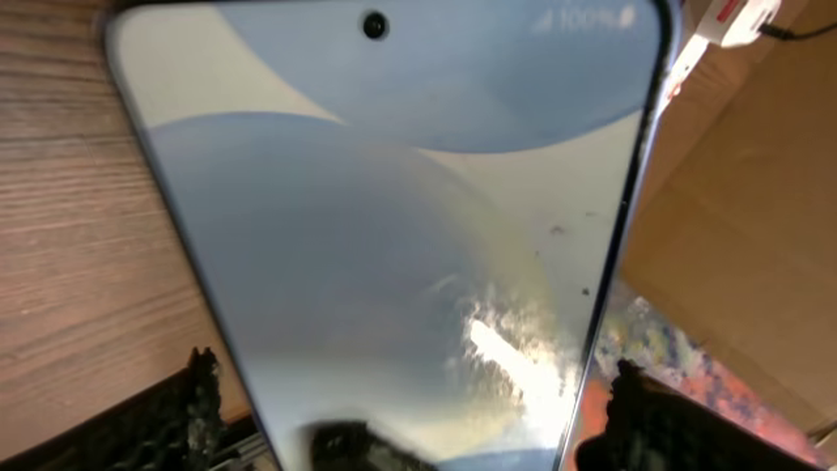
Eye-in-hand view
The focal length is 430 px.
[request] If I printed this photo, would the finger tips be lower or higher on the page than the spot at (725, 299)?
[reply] lower
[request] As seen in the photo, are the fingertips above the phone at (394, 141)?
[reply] no
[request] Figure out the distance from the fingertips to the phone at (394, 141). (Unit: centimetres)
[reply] 6 cm
